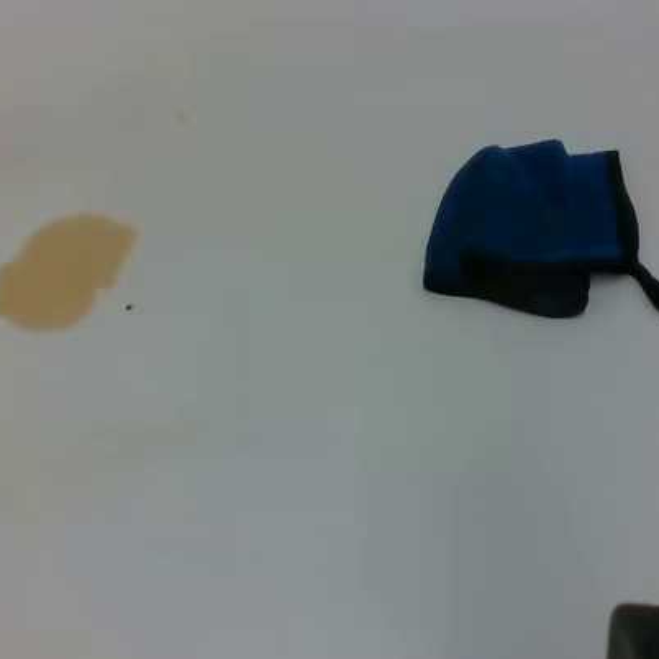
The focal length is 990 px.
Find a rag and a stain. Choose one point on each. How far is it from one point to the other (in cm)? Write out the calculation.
Rag: pixel (533, 230), depth ≈ 60.9 cm
Stain: pixel (64, 271), depth ≈ 62.3 cm
Offset across the image ≈ 29.0 cm
Depth offset = 62.3 - 60.9 = 1.4 cm
Straight-line distance = √(offset across the image² + depth offset²) = √(29.0² + 1.4²) = 29.0 cm
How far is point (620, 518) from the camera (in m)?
0.520
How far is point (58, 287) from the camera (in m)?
0.616
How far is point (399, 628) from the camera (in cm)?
49.2
